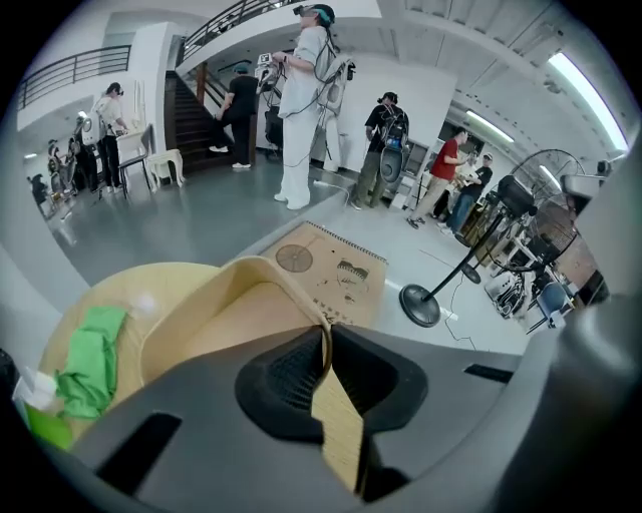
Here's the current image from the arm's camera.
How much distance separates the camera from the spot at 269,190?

5.0ft

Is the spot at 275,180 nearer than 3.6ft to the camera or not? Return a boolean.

False

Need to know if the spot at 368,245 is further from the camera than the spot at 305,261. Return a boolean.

True

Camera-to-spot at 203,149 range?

5.8ft

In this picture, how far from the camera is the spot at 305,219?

4.5ft

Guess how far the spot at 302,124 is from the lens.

2.8ft

